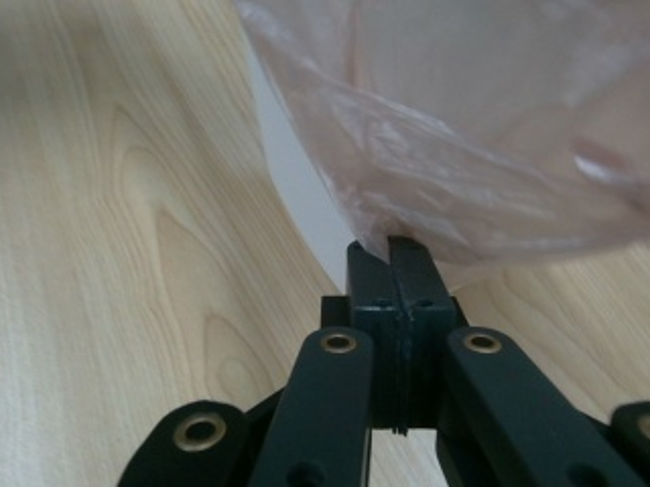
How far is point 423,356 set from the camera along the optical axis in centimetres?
8.0

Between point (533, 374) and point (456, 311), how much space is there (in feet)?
0.066

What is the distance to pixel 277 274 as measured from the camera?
0.191m

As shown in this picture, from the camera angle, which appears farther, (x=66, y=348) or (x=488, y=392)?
(x=66, y=348)

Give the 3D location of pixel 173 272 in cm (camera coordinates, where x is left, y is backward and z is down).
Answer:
(6.4, -19.0, 1.3)

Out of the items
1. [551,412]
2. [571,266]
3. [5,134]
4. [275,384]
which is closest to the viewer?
[551,412]

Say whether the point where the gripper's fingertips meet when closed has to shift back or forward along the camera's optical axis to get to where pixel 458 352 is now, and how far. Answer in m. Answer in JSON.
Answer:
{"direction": "back", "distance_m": 0.042}

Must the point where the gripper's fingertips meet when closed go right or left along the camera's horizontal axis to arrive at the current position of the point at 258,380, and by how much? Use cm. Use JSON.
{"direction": "left", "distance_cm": 3.9}

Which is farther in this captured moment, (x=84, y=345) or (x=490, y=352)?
(x=84, y=345)

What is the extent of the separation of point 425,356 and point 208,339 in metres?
0.117

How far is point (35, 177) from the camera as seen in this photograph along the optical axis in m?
0.212

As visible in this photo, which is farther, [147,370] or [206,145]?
[206,145]

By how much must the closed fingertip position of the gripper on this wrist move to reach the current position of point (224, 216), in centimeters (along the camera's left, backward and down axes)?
(6.0, -9.3, -2.1)

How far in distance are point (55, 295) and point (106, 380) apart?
1.74 inches

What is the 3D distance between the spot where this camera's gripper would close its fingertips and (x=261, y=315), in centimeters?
8.3

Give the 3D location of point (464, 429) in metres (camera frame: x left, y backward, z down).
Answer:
(-0.022, -0.067, 0.029)

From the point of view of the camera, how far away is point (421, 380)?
0.081 metres

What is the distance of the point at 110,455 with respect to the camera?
0.157 metres

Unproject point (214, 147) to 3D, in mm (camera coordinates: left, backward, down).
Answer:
(55, -224, -48)

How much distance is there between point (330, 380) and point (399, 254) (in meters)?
0.048

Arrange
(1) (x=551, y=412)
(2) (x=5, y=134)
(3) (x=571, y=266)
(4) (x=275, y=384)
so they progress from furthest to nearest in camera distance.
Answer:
(2) (x=5, y=134) > (3) (x=571, y=266) > (4) (x=275, y=384) > (1) (x=551, y=412)

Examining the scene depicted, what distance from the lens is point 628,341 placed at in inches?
7.06

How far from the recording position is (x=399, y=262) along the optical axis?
0.326ft

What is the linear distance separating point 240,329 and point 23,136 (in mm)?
152

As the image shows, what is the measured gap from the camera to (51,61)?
250 mm

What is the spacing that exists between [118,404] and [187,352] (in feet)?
0.097

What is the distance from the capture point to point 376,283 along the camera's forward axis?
93mm
